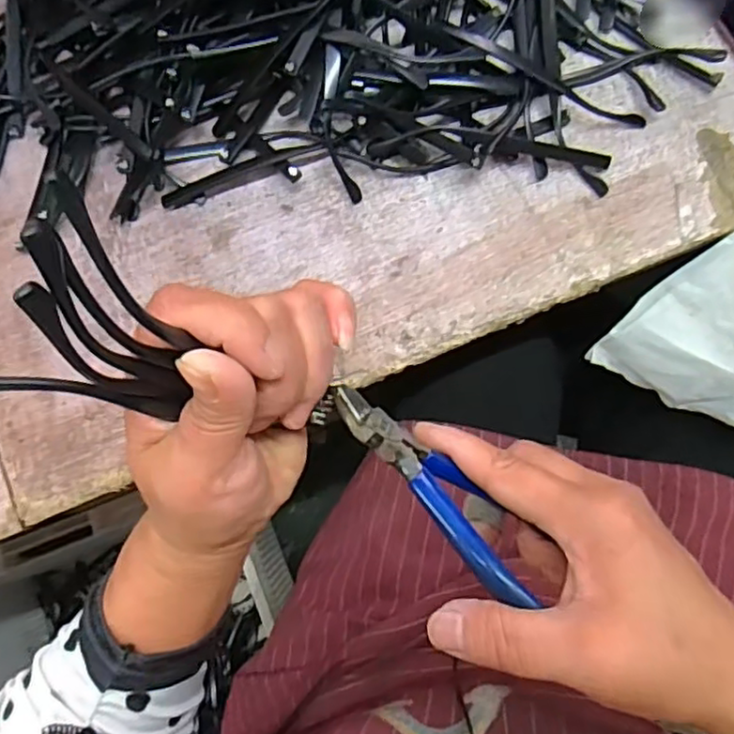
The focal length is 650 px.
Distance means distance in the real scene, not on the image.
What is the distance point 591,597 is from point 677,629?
2.7 centimetres

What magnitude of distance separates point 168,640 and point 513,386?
0.950 feet

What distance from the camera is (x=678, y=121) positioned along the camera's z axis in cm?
37.7

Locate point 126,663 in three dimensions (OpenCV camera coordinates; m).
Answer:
(-0.092, 0.112, 0.257)

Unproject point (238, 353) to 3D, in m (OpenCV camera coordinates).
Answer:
(-0.037, -0.005, 0.190)

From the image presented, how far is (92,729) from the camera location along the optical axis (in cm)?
26.3

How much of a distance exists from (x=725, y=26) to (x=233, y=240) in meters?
0.322

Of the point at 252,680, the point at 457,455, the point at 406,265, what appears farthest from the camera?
the point at 252,680

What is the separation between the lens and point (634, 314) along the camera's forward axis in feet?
1.365

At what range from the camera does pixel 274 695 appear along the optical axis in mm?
410

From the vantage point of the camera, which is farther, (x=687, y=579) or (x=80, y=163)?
(x=80, y=163)

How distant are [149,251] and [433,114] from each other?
0.186 metres

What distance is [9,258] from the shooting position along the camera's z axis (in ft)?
1.236

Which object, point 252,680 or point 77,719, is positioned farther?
point 252,680

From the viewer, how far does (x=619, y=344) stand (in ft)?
1.410

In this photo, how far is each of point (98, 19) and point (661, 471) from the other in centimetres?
47.3

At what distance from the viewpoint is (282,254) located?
0.374 m

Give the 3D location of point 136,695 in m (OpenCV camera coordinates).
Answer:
(-0.091, 0.128, 0.265)

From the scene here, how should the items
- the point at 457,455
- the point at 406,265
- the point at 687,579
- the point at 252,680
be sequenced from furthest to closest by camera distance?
the point at 252,680, the point at 406,265, the point at 457,455, the point at 687,579

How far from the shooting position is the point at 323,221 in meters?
0.375

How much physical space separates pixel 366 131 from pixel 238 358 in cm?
23.9

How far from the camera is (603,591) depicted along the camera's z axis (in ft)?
0.710
